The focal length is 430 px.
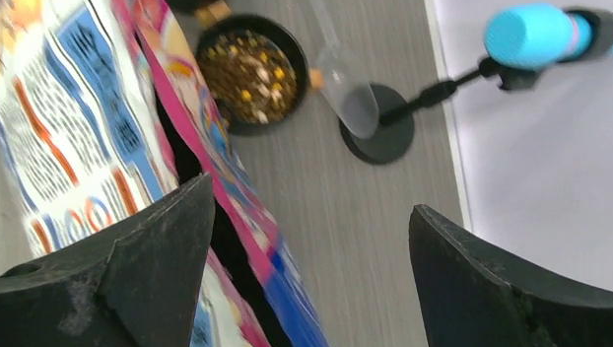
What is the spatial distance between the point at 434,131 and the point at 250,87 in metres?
0.29

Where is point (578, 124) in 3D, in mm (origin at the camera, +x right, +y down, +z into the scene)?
(309, -55, 474)

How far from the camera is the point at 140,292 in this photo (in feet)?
0.33

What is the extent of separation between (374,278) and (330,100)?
0.23 m

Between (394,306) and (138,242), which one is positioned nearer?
(138,242)

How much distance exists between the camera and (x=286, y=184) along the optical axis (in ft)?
1.66

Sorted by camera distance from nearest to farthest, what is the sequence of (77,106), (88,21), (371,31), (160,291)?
(160,291) < (88,21) < (77,106) < (371,31)

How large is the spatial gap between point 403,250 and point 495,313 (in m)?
0.49

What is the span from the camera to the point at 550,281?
0.264ft

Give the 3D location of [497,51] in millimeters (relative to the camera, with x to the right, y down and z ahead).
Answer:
(134, -86, 294)

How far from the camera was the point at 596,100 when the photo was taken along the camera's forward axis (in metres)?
0.45

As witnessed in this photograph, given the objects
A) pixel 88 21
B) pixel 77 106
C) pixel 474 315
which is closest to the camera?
pixel 474 315

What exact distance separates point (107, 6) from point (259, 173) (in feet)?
1.05

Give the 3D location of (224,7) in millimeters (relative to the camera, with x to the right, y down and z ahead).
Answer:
(-95, -191, 485)

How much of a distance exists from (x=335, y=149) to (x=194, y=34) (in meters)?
0.22

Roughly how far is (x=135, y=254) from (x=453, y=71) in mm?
618

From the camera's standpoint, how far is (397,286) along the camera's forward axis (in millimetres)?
544

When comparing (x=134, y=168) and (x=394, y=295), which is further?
(x=394, y=295)

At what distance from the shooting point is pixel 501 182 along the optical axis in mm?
574

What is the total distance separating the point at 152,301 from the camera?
4.33 inches

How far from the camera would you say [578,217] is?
479mm

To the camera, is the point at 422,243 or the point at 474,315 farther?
the point at 422,243

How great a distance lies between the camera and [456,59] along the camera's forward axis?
0.63 meters
